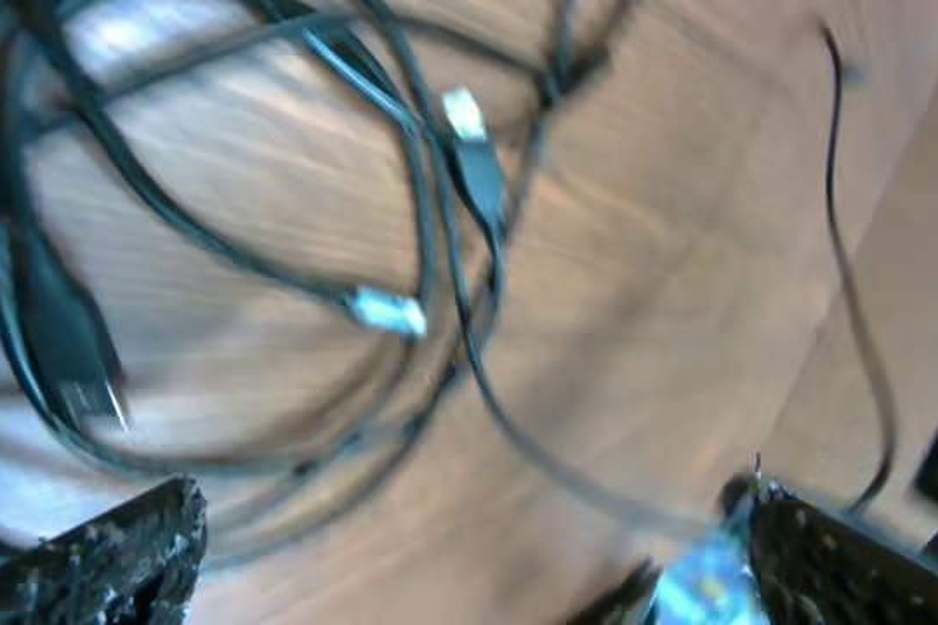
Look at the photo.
### How far apart sideways are the gripper tips and the plug at [68, 341], and in what direction? Reply in plain English.
Approximately 0.097 meters to the left.

### how far is the plug at [68, 341] off the gripper line vertically in the hand cam
Reply in plain English.
About 0.009 meters up.

### From the fingertips, how far forward (along the gripper axis) is the plug at [68, 341]? Reply in plain English.
That'd be 0.044 meters.

